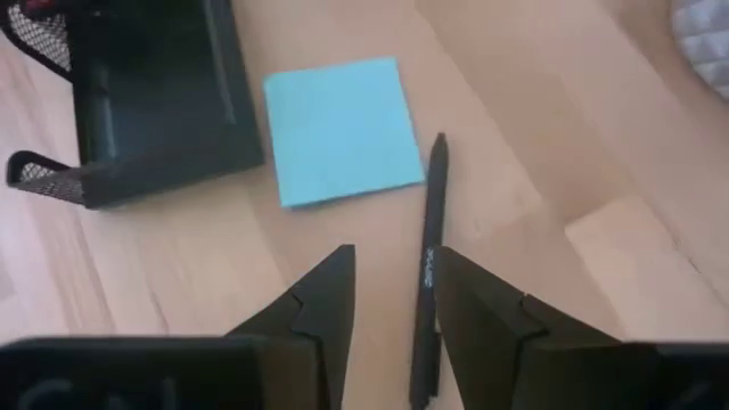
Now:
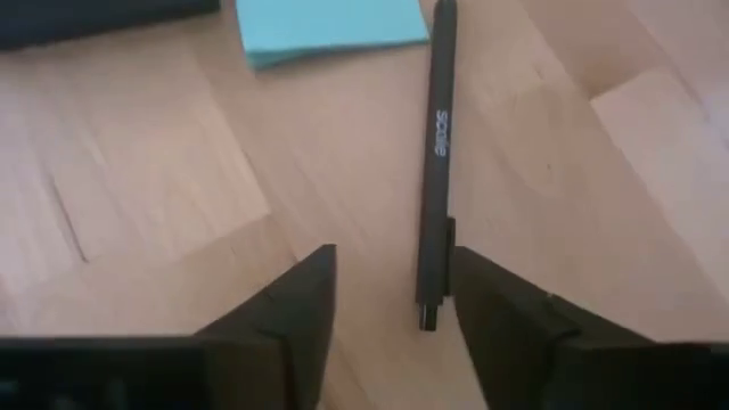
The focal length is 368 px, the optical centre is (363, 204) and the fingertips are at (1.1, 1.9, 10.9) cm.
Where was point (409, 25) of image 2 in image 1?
[408, 172]
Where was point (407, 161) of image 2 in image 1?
[404, 285]
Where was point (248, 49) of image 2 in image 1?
[286, 201]
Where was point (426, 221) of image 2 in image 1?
[417, 336]
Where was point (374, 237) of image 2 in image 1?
[376, 343]
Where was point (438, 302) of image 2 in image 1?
[425, 403]
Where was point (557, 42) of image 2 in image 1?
[538, 174]
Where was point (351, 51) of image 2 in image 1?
[362, 194]
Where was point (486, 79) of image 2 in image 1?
[473, 213]
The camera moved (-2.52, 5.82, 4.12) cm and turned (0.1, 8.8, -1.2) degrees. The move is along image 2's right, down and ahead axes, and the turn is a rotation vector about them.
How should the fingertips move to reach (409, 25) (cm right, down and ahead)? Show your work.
Same point in image 1: (408, 172)
Lens distortion: small
Without the rotation = (408, 172) rotated by (-0.1, -8.8, 1.2) degrees = (352, 173)
Parallax in y = 173 - 25 = 148 px
Pixels from centre = 173 - 204 = -31 px
Depth = (focal length * move down - pixels from centre * move ahead) / parallax = (368 * 5.82 - (-31) * 4.12) / 148 = (2141.76 - (-127.72)) / 148 = 2269.48 / 148 = 15.3 cm
Right of the camera = (x - centre x) * depth / focal length = (409 - 363) * 15.3 / 368 = 1.9 cm
Down from the camera = (y - centre y) * depth / focal length = (25 - 204) * 15.3 / 368 = -7.4 cm
From the fingertips = (right, down, depth) - fingertips = (1.9, -7.4, 15.3) - (1.1, 1.9, 10.9) = (0.8, -9.3, 4.4) cm
Between the fingers? no
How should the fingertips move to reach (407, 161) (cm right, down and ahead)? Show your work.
Same point in image 1: (404, 285)
Lens distortion: small
Without the rotation = (404, 285) rotated by (-0.1, -8.8, 1.2) degrees = (346, 286)
Parallax in y = 286 - 161 = 125 px
Pixels from centre = 286 - 204 = 82 px
Depth = (focal length * move down - pixels from centre * move ahead) / parallax = (368 * 5.82 - 82 * 4.12) / 125 = (2141.76 - 337.84) / 125 = 1803.92 / 125 = 14.4 cm
Right of the camera = (x - centre x) * depth / focal length = (407 - 363) * 14.4 / 368 = 1.7 cm
Down from the camera = (y - centre y) * depth / focal length = (161 - 204) * 14.4 / 368 = -1.7 cm
From the fingertips = (right, down, depth) - fingertips = (1.7, -1.7, 14.4) - (1.1, 1.9, 10.9) = (0.6, -3.6, 3.5) cm
Between the fingers? no
